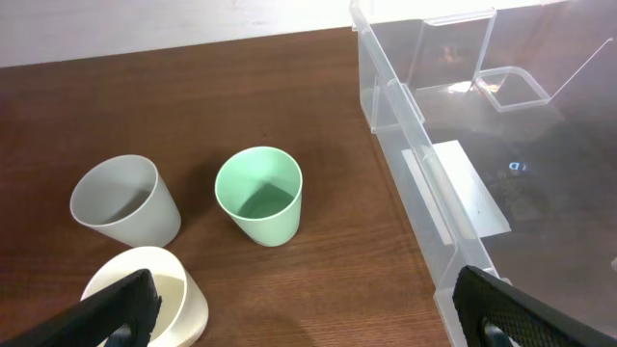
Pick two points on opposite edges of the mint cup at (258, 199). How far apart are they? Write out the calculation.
Actual size: about 7.5 cm
Edges: (236, 222), (296, 162)
Size in the image = sqrt((296 - 236)^2 + (222 - 162)^2) = 85 px
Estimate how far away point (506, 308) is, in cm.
7.2
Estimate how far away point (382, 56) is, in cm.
27.5
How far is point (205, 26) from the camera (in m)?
0.532
